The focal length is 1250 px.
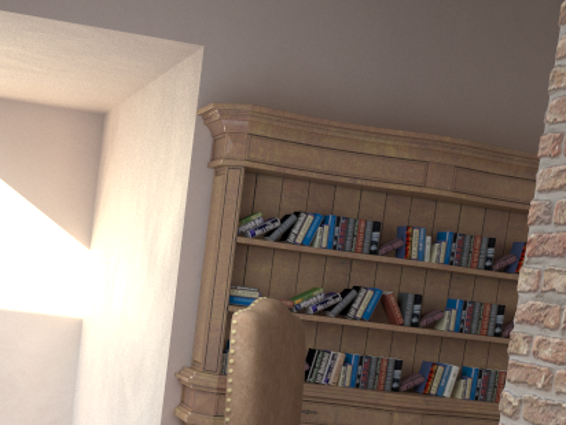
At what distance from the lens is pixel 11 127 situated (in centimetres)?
814

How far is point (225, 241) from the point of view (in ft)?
17.1

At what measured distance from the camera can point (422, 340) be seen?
18.7 feet

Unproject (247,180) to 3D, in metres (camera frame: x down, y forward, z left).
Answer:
(-0.13, 5.49, 0.15)

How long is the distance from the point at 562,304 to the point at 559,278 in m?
0.06

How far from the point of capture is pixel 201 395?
5.16 metres

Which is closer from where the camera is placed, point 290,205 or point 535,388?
point 535,388

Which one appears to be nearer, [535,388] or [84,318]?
[535,388]

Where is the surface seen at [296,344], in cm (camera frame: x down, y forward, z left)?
(47, 448, -5)

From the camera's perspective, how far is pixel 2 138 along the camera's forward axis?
320 inches

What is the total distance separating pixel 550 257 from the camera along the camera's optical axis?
9.82 ft

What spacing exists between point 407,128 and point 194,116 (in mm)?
963

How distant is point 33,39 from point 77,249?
8.56 ft

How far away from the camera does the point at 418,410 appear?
537 centimetres

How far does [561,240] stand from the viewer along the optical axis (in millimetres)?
2942

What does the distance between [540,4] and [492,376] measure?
5.50 ft

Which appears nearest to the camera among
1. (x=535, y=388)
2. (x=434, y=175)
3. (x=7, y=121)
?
(x=535, y=388)

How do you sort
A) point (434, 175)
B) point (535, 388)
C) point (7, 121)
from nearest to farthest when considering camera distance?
point (535, 388), point (434, 175), point (7, 121)

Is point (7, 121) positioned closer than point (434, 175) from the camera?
No

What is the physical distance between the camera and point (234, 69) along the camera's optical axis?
18.2ft

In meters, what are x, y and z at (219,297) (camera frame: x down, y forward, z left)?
(0.35, 5.20, 0.27)

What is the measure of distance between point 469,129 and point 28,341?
11.8 ft

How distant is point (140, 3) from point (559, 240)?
2.91 m
